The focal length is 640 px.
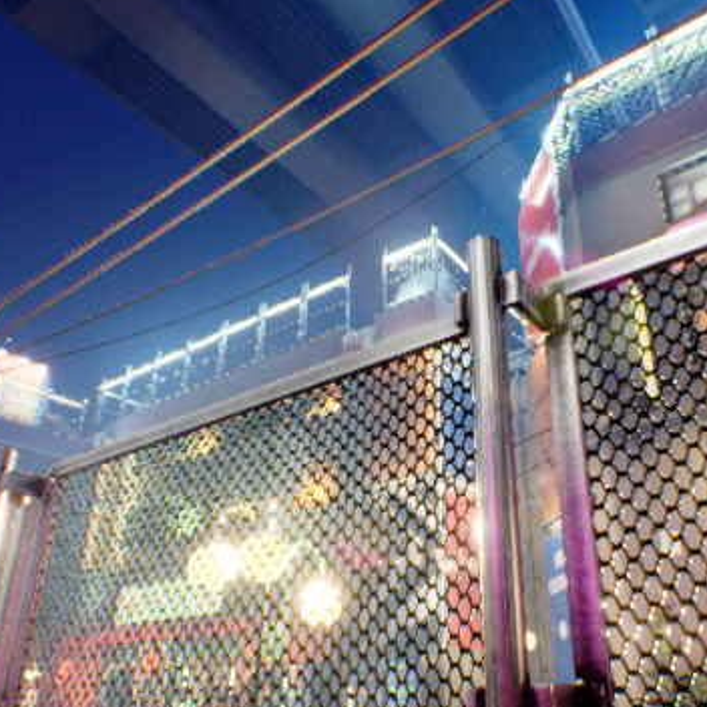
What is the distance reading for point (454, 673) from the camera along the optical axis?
596 inches

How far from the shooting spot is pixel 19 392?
41.6 meters

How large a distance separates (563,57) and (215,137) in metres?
16.4

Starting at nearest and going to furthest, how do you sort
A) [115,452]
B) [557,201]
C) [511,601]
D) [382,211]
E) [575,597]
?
[511,601]
[575,597]
[115,452]
[557,201]
[382,211]

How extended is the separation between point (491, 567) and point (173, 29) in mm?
29086

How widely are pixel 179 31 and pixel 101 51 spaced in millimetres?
5112

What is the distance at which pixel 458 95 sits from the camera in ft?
91.8

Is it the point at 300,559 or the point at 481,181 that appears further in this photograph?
the point at 481,181

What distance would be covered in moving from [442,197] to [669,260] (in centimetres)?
3526

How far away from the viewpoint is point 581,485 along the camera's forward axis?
4.62ft

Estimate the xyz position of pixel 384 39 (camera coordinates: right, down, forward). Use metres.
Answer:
(0.20, -1.53, 3.43)

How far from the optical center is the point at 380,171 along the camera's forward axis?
3380cm

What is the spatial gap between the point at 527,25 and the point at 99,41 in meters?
17.1

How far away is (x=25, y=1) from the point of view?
1131 inches

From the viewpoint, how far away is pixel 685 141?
43.4 feet

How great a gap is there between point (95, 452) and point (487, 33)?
28.6 m

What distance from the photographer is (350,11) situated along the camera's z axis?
2539cm

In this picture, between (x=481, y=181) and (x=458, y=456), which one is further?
(x=481, y=181)

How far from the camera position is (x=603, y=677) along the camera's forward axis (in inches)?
47.3

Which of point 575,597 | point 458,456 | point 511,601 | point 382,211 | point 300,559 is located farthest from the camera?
point 382,211

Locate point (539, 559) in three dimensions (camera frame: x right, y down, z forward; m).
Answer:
(5.61, 6.18, 17.98)

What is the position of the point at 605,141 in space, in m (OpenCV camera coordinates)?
(5.86, -4.77, 14.62)

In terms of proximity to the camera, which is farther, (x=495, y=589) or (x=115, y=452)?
(x=115, y=452)
